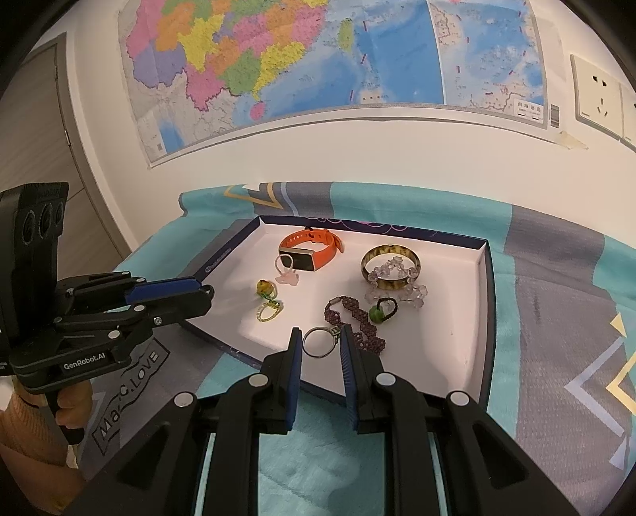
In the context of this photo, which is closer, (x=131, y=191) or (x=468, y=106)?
(x=468, y=106)

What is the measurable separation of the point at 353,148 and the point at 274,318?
0.244m

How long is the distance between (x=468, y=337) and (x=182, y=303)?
8.45 inches

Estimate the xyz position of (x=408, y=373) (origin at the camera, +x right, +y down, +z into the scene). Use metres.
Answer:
(0.066, 0.073, 0.162)

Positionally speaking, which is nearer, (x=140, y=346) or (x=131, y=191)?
(x=140, y=346)

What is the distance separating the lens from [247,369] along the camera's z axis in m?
0.192

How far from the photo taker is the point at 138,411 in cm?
16.3

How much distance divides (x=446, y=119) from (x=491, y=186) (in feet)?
0.327

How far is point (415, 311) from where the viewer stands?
20.1 centimetres

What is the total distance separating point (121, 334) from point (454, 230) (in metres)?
0.342

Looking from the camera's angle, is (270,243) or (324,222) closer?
(324,222)

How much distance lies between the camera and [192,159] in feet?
1.523

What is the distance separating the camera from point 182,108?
37.1 centimetres

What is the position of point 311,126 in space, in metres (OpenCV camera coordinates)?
(-0.012, -0.214, 0.305)

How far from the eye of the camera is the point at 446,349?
16.8 centimetres

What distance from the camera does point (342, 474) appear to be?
0.383 ft

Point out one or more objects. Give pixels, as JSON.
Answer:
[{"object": "clear bead bracelet", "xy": [417, 299]}, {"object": "silver ring", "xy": [318, 342]}]

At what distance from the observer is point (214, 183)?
48.1 centimetres
